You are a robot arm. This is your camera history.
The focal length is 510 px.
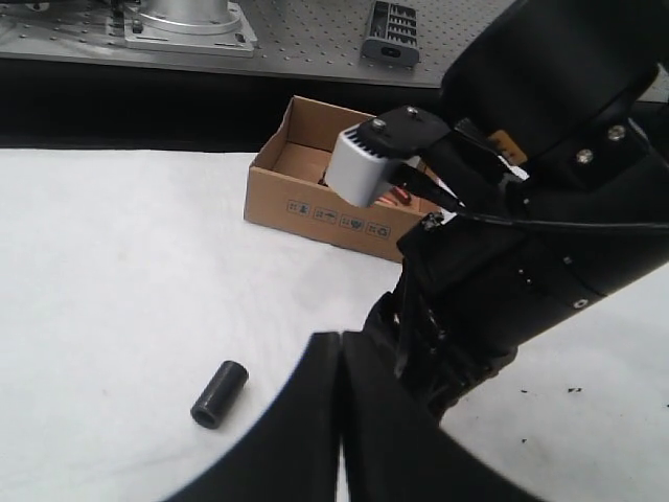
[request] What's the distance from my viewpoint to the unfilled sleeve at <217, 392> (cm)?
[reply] Roughly 27.3 centimetres.
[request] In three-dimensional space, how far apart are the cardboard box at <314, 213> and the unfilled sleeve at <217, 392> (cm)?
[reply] Roughly 16.4 centimetres.
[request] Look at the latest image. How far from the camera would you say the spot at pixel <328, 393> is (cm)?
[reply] Roughly 8.8 centimetres.
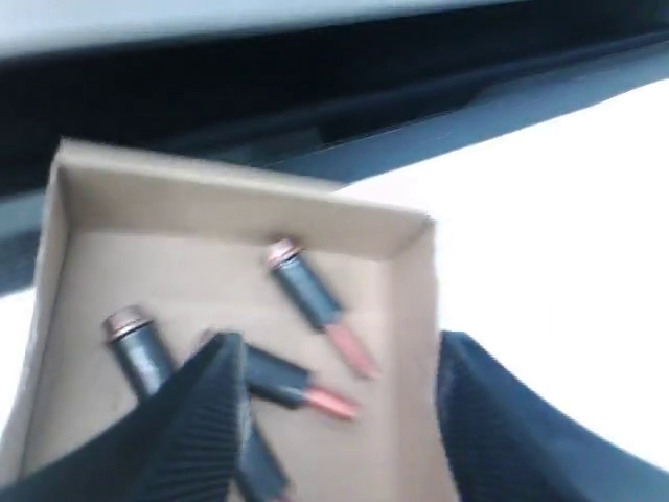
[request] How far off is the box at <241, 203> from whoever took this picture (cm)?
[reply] Roughly 23.9 centimetres.
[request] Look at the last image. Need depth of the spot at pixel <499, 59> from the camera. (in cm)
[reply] Roughly 37.8 centimetres.
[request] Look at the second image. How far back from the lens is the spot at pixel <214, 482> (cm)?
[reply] Roughly 9.4 centimetres.
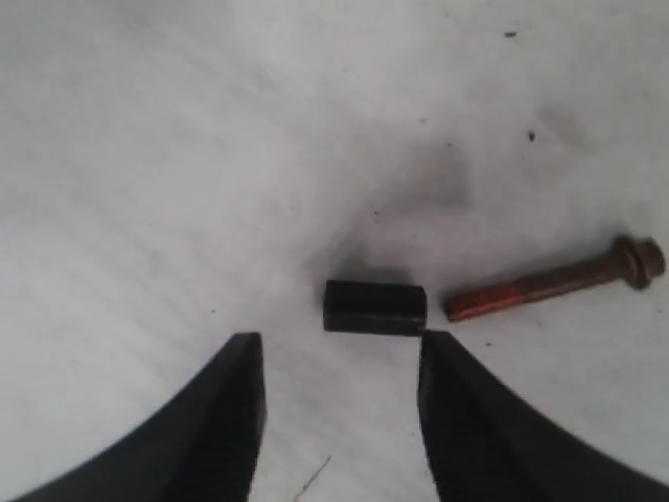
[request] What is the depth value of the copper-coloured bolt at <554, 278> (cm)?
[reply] Roughly 18.6 centimetres.
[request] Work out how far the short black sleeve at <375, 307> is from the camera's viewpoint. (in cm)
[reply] Roughly 17.4 centimetres.
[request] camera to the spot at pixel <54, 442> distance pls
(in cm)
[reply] Roughly 18.8 centimetres.
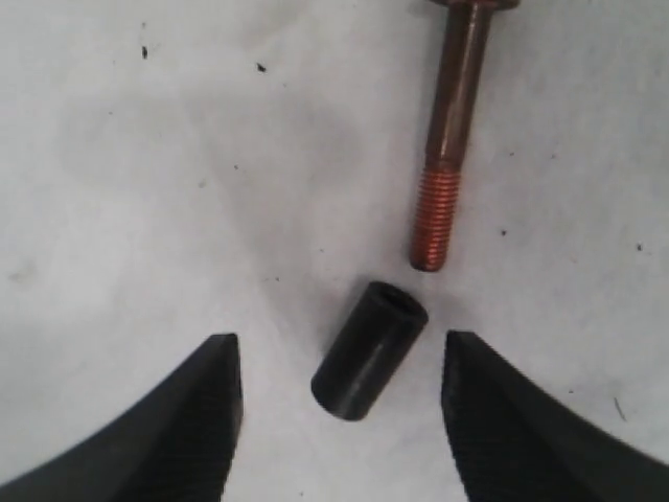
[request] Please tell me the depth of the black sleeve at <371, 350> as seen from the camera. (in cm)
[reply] Roughly 12.9 centimetres.
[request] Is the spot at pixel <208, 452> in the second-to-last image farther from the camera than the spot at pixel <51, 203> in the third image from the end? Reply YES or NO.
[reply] NO.
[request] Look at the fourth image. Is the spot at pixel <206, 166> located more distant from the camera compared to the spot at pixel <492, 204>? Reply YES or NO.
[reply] YES.
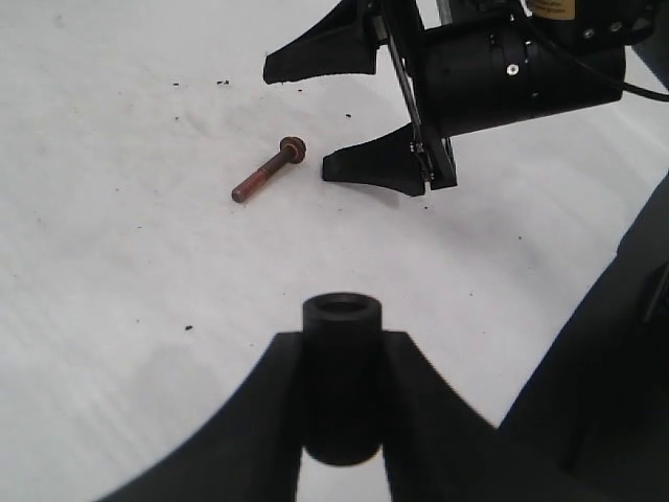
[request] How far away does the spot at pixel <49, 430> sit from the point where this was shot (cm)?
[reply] Roughly 19.4 centimetres.
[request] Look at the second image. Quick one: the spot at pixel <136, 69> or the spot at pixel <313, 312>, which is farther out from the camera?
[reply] The spot at pixel <313, 312>.
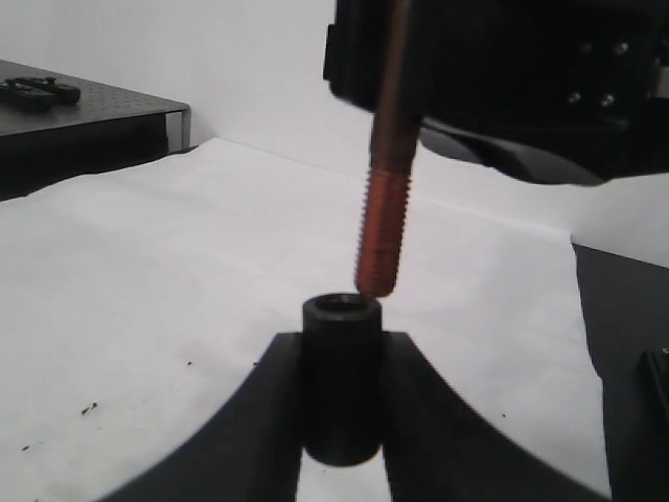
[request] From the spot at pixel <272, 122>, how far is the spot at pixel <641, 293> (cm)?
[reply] Roughly 57.1 centimetres.
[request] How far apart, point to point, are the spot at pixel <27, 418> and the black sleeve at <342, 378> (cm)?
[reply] Roughly 26.5 centimetres.
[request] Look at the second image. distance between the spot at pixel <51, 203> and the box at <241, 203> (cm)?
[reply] Roughly 7.6 centimetres.
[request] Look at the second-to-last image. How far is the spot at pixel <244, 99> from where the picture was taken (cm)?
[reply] Roughly 38.6 centimetres.
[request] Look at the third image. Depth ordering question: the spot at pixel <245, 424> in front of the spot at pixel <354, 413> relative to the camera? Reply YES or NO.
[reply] YES.
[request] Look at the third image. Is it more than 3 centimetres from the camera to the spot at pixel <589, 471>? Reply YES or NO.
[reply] YES.
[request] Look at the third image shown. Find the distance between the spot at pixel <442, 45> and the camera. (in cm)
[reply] Roughly 18.4 centimetres.
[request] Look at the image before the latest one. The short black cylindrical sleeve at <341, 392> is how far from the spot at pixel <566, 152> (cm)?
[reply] Roughly 54.1 centimetres.
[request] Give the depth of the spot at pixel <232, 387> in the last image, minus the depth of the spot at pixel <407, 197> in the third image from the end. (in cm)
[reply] 20.0 centimetres.
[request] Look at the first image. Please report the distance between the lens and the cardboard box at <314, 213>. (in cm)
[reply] Roughly 39.7 centimetres.
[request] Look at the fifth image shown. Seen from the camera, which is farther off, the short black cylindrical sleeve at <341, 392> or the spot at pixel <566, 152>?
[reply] The spot at pixel <566, 152>.
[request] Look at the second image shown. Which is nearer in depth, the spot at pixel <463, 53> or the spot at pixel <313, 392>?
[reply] The spot at pixel <313, 392>.
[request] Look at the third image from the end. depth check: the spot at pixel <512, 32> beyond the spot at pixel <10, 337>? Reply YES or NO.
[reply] NO.
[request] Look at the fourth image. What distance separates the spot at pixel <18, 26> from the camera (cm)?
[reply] Roughly 16.6 centimetres.
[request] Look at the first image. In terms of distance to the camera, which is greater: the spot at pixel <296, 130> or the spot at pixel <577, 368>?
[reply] The spot at pixel <296, 130>.
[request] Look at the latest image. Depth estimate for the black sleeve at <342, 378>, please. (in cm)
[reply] Roughly 10.4 centimetres.
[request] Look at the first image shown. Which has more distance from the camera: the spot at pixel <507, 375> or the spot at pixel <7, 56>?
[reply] The spot at pixel <7, 56>.
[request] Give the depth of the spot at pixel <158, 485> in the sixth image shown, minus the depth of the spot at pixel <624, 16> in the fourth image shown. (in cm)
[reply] -5.7 centimetres.
